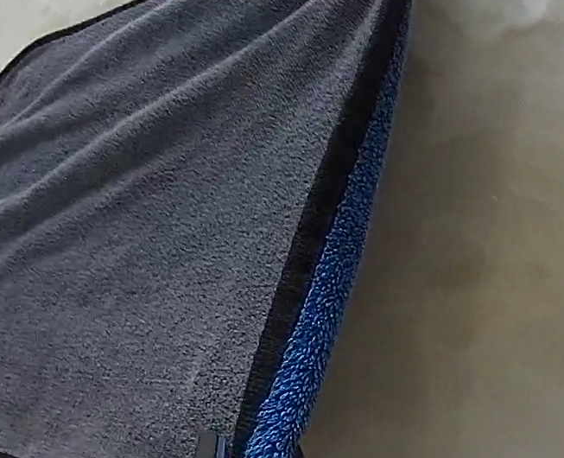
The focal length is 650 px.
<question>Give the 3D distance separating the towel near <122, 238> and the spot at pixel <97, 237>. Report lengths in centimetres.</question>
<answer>1.8 centimeters</answer>
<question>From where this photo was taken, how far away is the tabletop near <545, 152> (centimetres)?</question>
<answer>18.7 centimeters</answer>
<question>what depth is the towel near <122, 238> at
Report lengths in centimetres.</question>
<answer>27.5 centimeters</answer>
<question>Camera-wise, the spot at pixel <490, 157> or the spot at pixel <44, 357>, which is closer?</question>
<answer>the spot at pixel <490, 157></answer>
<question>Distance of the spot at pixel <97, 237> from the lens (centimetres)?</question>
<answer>28.6 centimeters</answer>
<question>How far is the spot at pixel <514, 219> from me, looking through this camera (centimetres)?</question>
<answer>18.4 centimeters</answer>
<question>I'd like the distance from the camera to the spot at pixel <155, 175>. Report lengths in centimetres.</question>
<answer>27.9 centimeters</answer>
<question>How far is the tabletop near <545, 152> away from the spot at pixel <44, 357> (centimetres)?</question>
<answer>22.2 centimeters</answer>
